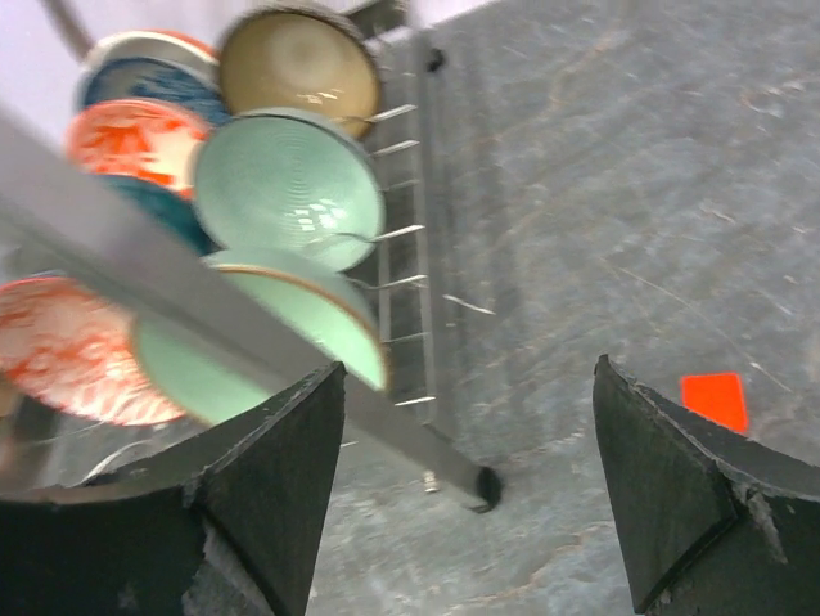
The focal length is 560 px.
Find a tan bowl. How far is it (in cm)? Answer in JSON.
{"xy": [297, 61], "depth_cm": 40.8}
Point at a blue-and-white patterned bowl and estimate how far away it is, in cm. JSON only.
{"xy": [130, 77], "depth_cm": 40.2}
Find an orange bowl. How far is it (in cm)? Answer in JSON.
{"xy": [54, 331], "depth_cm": 31.9}
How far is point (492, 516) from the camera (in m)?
0.285
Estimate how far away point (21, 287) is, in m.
0.293
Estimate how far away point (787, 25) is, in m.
0.380
